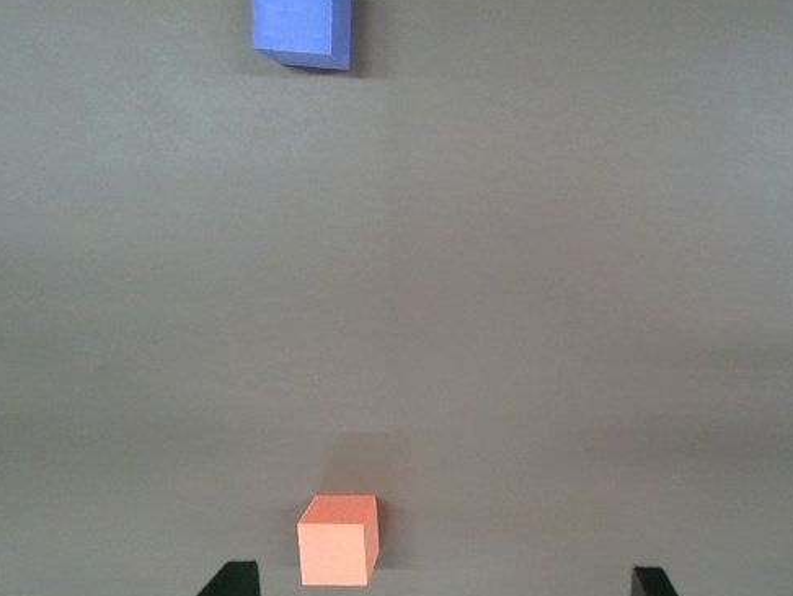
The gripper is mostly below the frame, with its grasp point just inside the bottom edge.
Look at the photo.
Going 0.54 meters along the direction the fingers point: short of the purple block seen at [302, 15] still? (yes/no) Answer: No.
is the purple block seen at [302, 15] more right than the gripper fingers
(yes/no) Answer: No.
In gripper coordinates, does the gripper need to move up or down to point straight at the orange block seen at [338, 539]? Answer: down
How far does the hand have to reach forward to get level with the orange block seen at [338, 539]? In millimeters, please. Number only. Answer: 389
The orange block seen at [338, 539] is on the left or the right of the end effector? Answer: left
